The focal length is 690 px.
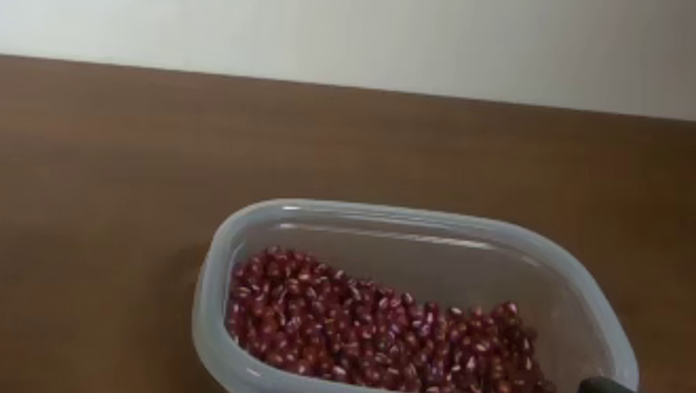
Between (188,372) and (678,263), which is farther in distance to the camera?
(678,263)

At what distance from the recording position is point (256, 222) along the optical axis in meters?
0.304

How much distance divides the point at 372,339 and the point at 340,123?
29.4 cm

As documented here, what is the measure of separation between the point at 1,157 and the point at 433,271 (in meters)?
0.308

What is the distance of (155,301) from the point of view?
0.355 meters

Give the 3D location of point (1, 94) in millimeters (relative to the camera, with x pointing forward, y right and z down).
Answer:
(520, -283, -83)

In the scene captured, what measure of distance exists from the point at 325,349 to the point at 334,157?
0.253m

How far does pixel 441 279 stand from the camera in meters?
0.333

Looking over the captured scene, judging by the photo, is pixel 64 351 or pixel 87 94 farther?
pixel 87 94

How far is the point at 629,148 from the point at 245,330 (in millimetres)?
440

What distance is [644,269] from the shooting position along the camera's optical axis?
457 mm

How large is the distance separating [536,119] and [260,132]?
0.250m

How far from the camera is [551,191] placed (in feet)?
1.717

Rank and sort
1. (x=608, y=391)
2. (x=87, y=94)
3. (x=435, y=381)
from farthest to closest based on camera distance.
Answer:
(x=87, y=94)
(x=435, y=381)
(x=608, y=391)

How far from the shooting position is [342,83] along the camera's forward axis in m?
0.628

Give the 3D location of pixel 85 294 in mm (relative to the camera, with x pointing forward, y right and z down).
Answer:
(350, -139, 53)

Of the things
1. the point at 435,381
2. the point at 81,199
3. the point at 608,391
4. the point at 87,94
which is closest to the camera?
the point at 608,391

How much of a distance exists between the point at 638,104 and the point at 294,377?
1.741ft

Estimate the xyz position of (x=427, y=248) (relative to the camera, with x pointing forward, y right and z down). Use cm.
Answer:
(32.7, 3.5, 2.3)

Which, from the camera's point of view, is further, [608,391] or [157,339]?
[157,339]

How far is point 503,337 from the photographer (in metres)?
0.330

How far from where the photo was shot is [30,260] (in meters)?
0.363

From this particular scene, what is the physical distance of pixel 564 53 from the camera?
62.8 centimetres
